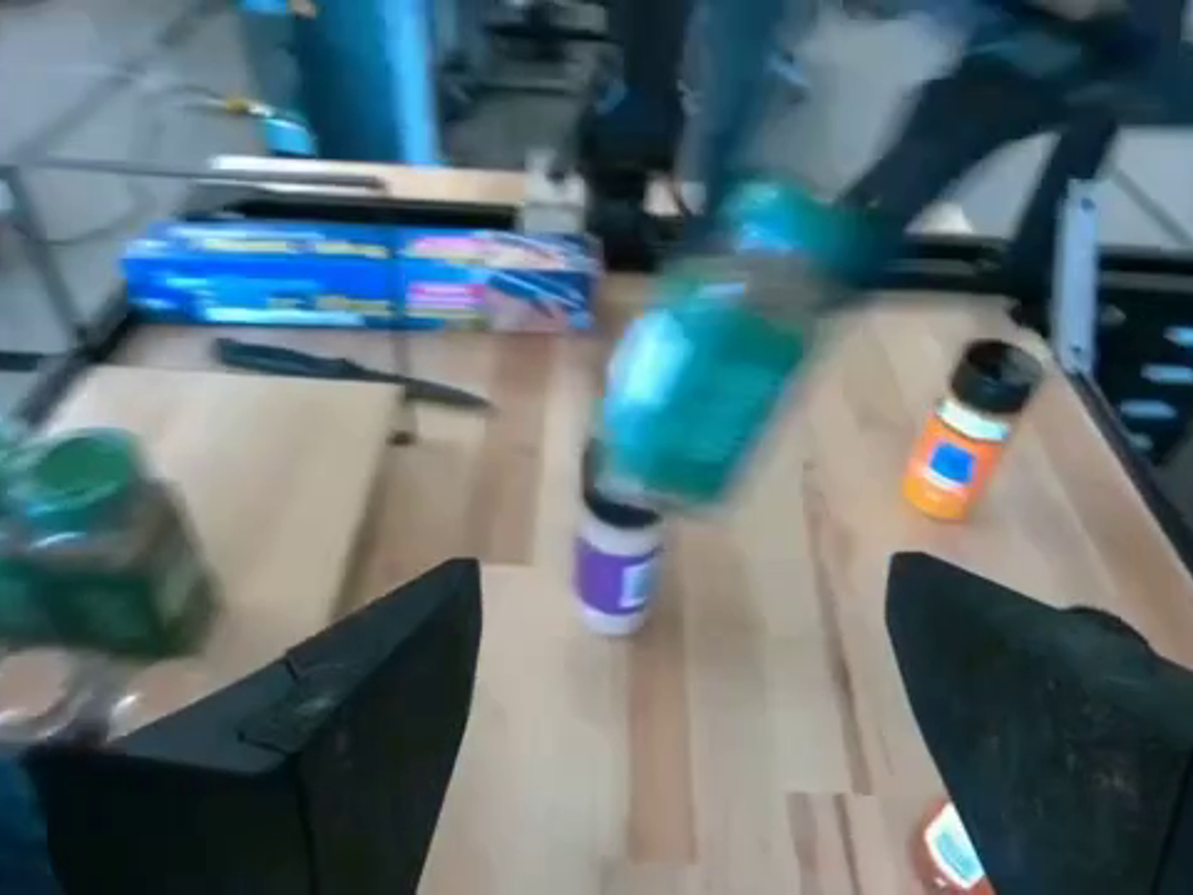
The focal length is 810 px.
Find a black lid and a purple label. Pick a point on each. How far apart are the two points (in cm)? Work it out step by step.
Black lid: at (997, 369), depth ~ 45.6 cm
Purple label: at (617, 580), depth ~ 40.8 cm
Offset in the image plane ~ 24.4 cm
Depth offset = 45.6 - 40.8 = 4.8 cm
Distance = sqrt(offset in the image plane**2 + depth offset**2) = sqrt(24.4**2 + 4.8**2) = 24.9 cm
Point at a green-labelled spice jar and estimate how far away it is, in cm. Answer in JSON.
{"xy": [115, 558], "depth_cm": 30.8}
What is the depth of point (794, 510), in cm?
51.9
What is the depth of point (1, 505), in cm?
30.1
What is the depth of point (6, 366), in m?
1.93
